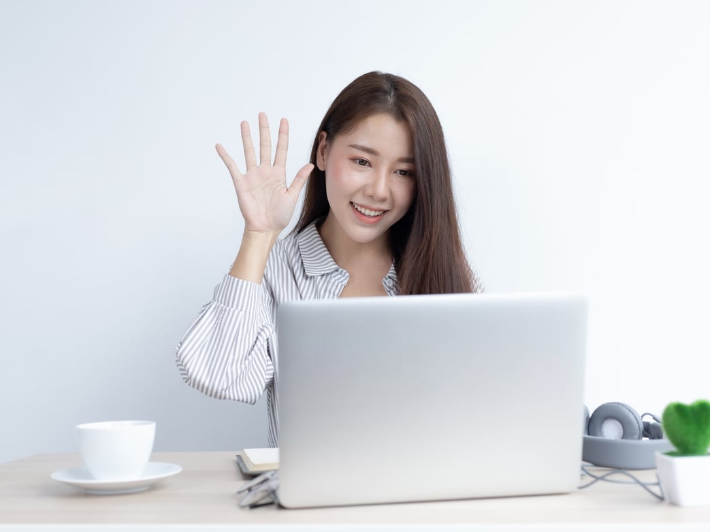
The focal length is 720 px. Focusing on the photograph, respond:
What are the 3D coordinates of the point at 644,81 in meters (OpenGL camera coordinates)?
(0.89, 0.56, -2.22)

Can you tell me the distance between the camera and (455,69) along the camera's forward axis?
220 centimetres

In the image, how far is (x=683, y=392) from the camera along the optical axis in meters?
2.20

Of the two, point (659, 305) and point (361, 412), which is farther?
point (659, 305)

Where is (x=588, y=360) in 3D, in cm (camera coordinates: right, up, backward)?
(69, -28, -214)

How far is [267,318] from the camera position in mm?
1649

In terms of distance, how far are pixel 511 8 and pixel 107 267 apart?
1476mm

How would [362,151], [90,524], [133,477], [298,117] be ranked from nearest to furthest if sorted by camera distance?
[90,524]
[133,477]
[362,151]
[298,117]

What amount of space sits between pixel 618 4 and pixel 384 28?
73 cm

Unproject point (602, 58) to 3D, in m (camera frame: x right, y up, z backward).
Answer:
(0.76, 0.64, -2.22)

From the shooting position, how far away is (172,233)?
2182 millimetres

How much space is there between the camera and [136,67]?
7.22 feet

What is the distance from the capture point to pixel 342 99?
1.85 m

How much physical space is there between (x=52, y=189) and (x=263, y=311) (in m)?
0.99

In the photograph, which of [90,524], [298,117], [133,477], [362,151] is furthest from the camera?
[298,117]

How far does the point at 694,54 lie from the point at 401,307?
1.90 m

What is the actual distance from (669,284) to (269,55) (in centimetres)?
140

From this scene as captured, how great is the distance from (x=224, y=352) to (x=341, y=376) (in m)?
0.68

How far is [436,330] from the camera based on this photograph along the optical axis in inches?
29.8

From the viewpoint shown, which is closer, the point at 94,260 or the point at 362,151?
the point at 362,151

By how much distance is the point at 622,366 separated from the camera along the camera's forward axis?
7.18ft

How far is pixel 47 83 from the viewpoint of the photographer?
2.20 meters

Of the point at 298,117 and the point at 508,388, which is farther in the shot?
the point at 298,117
